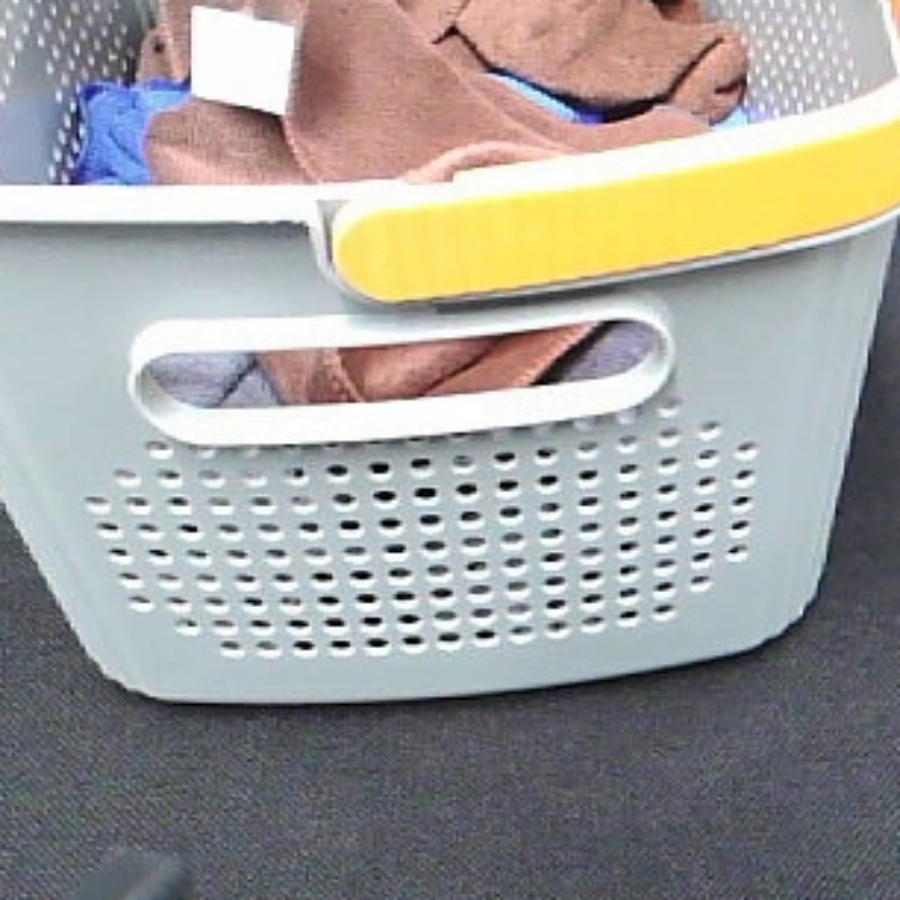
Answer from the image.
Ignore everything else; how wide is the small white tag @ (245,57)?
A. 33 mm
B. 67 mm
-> A
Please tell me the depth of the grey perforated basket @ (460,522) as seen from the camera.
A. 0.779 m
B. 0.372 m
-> B
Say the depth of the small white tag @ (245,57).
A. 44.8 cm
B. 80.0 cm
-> A
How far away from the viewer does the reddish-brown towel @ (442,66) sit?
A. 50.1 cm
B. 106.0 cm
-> A
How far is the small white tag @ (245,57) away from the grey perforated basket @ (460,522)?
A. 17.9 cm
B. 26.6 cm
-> A
